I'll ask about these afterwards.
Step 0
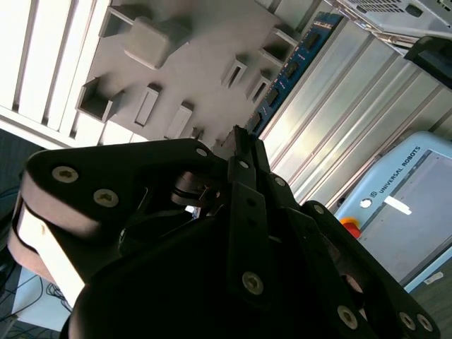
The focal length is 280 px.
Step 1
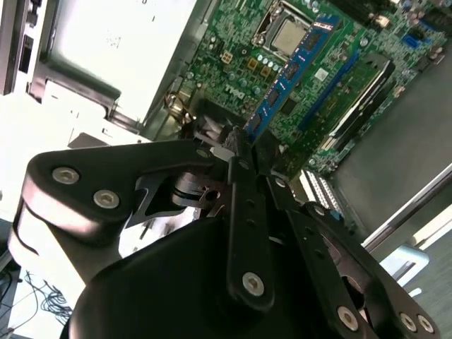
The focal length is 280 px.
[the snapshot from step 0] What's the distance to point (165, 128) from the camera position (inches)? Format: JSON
{"estimate_in": 15.1}

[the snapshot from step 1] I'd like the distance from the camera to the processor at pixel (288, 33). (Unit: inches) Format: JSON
{"estimate_in": 12.2}

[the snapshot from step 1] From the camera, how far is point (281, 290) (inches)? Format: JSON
{"estimate_in": 3.0}

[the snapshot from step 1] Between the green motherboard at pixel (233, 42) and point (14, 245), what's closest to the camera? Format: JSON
{"estimate": "point (14, 245)"}

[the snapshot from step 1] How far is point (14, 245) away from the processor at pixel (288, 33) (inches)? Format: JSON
{"estimate_in": 12.4}

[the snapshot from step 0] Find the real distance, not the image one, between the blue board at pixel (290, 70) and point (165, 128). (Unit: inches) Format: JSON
{"estimate_in": 10.2}

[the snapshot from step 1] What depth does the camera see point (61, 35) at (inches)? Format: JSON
{"estimate_in": 7.4}

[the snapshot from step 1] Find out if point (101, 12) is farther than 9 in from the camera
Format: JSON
{"estimate": false}

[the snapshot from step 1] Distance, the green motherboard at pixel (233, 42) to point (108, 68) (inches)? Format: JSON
{"estimate_in": 6.7}

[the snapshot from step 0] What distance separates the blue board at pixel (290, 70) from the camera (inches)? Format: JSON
{"estimate_in": 6.0}

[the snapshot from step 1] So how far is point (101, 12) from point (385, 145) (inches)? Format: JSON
{"estimate_in": 12.7}

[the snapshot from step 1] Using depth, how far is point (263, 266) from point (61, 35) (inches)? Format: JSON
{"estimate_in": 8.0}

